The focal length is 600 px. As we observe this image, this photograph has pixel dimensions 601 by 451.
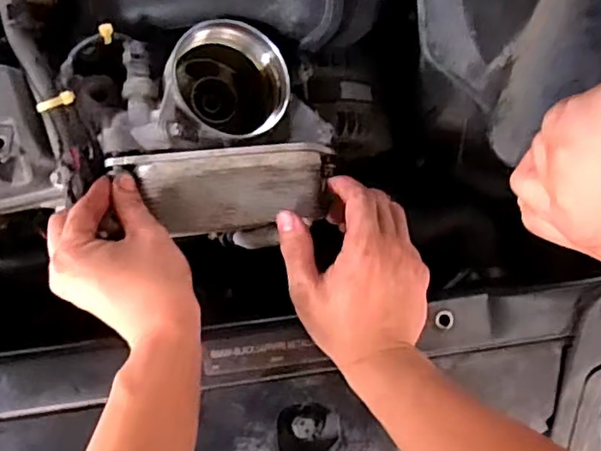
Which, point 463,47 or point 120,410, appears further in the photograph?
point 463,47

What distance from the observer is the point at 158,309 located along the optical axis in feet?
1.218

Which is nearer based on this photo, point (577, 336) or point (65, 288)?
point (65, 288)

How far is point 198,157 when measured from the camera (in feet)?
1.423

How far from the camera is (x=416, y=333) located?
0.446 m

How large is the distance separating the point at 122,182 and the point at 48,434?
0.185 metres

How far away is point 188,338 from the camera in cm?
37.2

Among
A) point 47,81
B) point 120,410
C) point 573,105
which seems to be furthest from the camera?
point 47,81

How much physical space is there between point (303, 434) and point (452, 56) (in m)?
0.302

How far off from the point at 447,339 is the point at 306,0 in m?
0.286

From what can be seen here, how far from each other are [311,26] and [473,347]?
28.3 centimetres

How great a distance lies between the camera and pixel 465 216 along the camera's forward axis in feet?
1.960

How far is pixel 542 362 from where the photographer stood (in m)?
0.487

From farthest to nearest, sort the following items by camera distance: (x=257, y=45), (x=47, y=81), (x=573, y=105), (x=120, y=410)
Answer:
(x=257, y=45) > (x=47, y=81) > (x=120, y=410) > (x=573, y=105)

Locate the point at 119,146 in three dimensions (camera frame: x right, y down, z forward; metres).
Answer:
(-0.128, -0.056, 0.429)

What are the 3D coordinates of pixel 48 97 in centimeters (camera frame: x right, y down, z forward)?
(-16.9, -8.6, 40.7)

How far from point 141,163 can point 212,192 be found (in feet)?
0.176

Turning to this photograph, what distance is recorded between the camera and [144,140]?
433mm

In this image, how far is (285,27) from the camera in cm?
47.9

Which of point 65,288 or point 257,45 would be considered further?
point 257,45

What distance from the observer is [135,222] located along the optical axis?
1.317 feet

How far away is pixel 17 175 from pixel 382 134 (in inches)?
13.15

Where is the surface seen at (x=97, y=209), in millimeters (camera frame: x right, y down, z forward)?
(-135, -10, 401)
